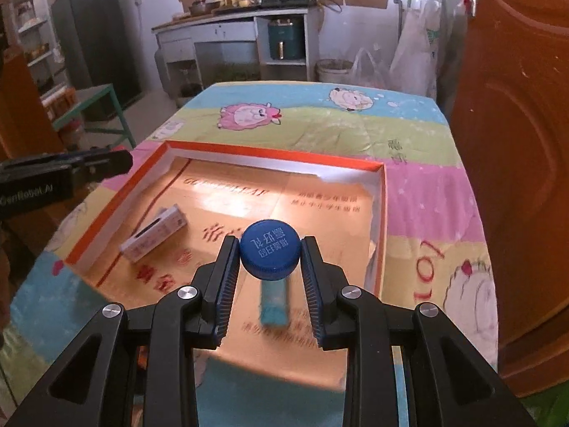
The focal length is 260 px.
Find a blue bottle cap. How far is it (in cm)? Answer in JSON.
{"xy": [270, 244], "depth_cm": 11.7}
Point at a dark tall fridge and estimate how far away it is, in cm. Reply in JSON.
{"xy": [88, 20], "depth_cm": 158.8}
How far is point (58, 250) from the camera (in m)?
0.246
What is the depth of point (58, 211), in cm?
28.0
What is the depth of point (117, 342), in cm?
4.8
